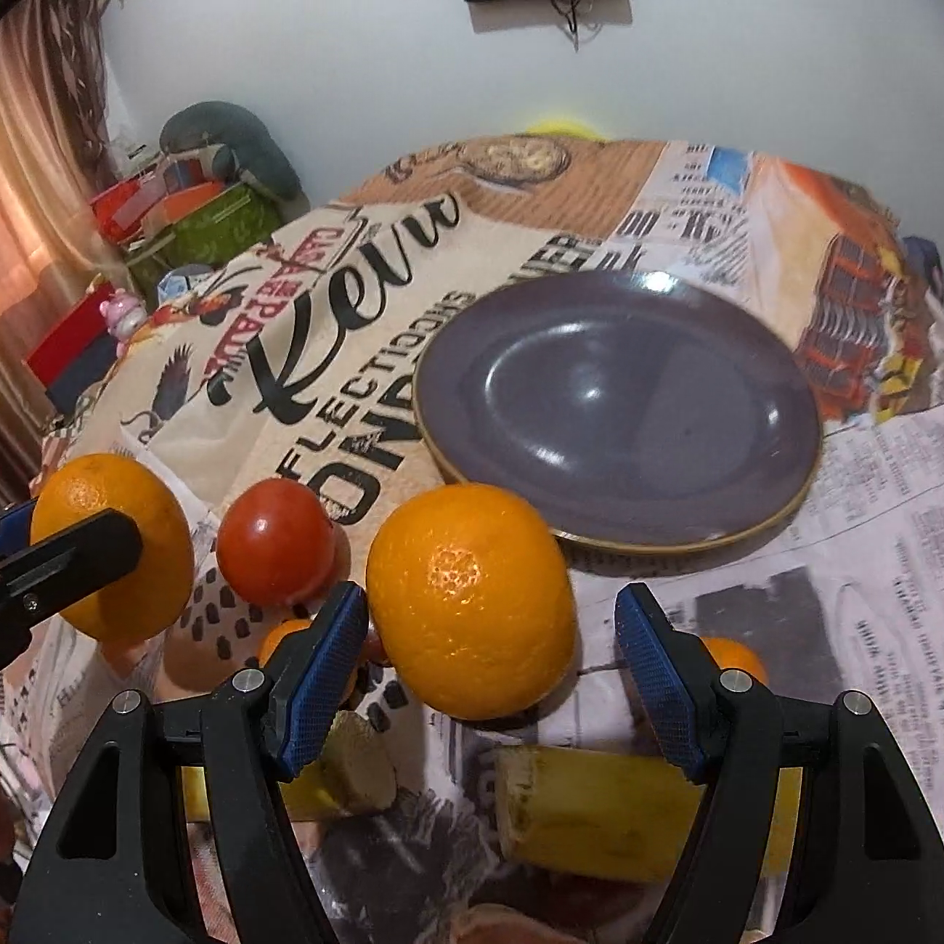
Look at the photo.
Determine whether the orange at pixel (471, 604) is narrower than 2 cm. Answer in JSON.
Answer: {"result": false}
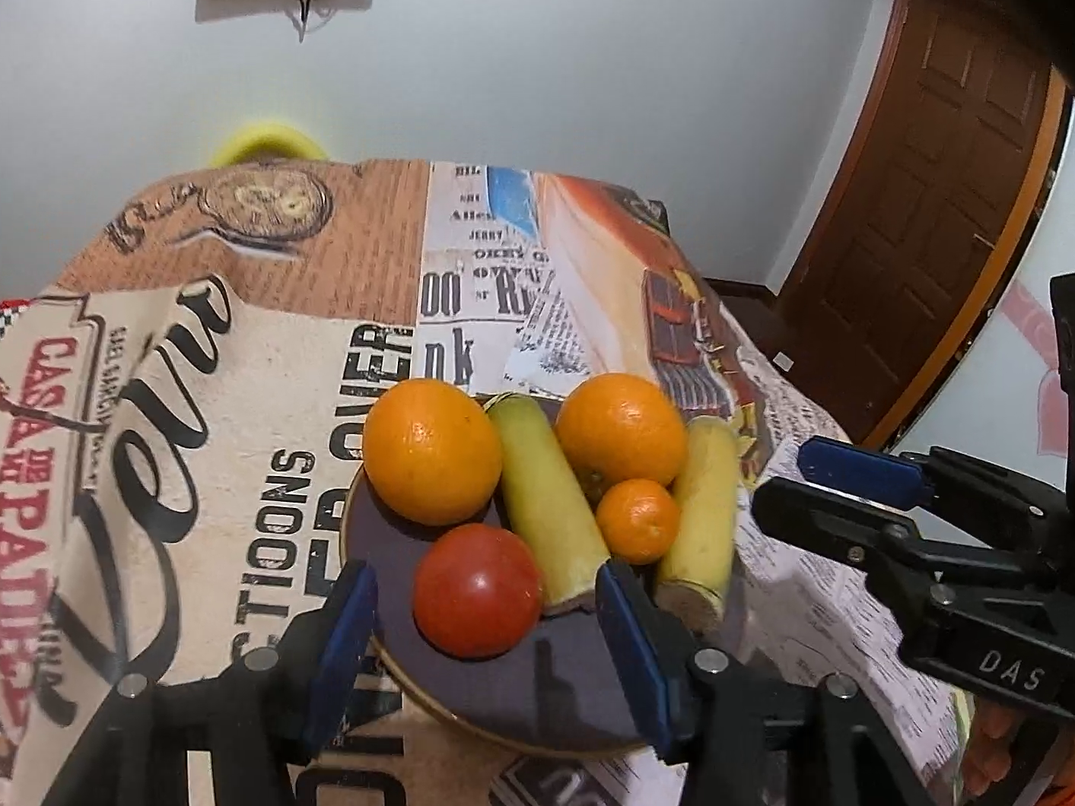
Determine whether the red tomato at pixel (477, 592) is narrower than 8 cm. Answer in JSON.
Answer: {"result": true}
